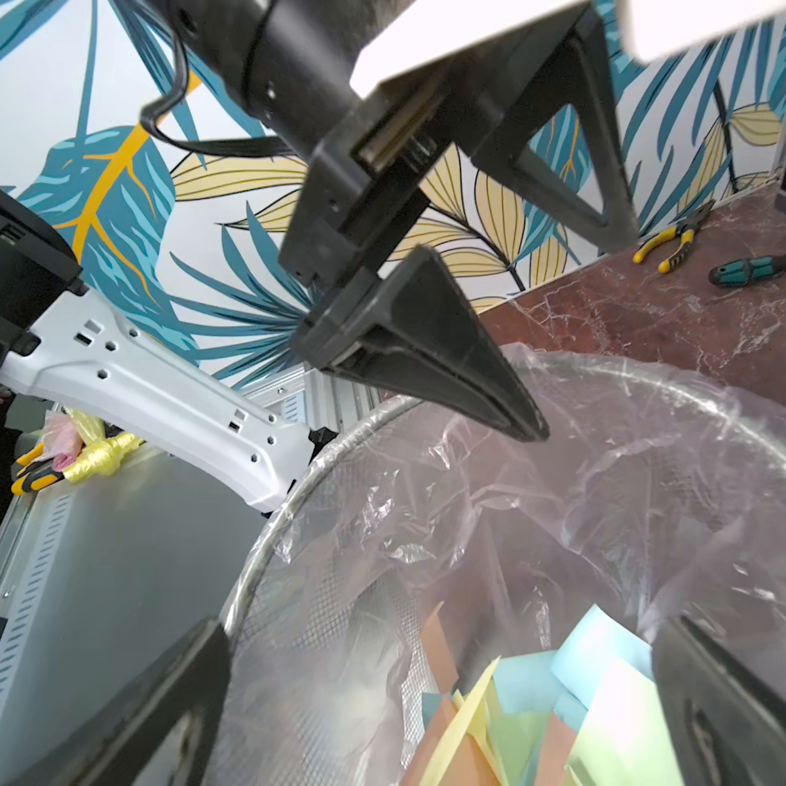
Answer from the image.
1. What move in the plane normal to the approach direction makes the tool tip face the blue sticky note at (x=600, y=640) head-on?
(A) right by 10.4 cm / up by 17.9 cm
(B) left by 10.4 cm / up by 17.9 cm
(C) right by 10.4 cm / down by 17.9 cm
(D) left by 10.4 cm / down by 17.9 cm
(C)
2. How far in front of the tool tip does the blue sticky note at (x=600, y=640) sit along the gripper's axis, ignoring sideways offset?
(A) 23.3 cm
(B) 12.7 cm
(B)
